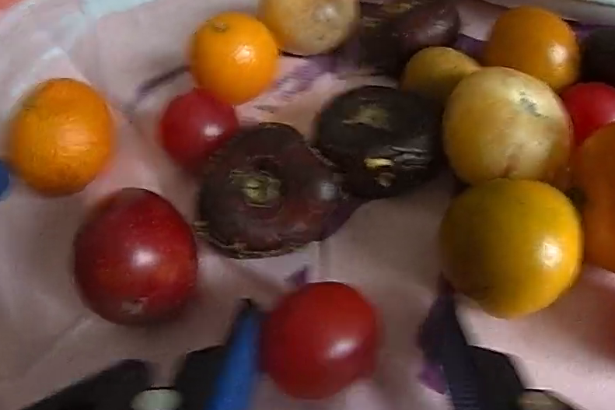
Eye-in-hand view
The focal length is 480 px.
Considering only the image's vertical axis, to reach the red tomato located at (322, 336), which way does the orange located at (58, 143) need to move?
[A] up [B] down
B

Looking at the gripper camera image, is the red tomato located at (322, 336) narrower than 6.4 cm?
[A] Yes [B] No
A

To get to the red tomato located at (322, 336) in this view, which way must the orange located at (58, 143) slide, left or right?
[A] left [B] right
B

